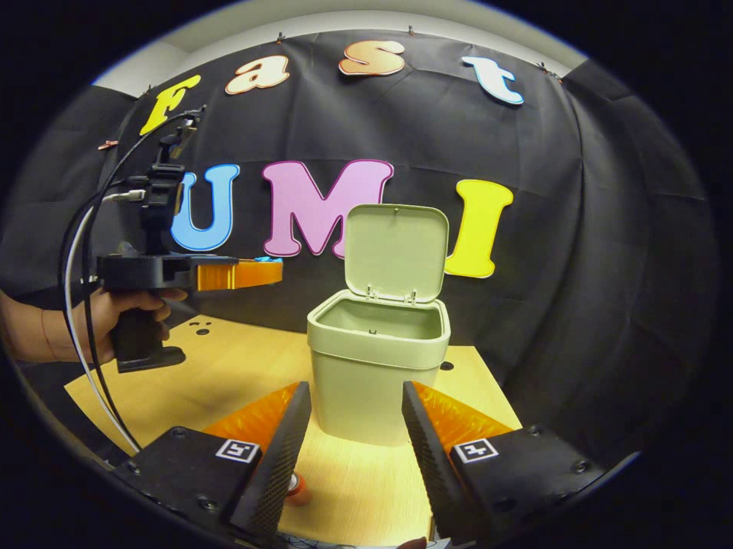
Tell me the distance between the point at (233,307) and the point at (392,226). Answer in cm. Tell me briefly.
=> The estimated distance from the point at (392,226) to the point at (233,307) is 66cm.
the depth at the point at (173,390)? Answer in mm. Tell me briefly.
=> The point at (173,390) lies at roughly 387mm from the camera.
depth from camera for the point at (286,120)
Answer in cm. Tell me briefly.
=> The depth of the point at (286,120) is 52cm.
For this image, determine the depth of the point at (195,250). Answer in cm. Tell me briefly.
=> The camera is separated from the point at (195,250) by 64cm.
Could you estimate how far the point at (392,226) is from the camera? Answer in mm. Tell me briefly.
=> The distance from the camera to the point at (392,226) is 439mm.
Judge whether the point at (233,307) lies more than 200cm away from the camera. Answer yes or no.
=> No
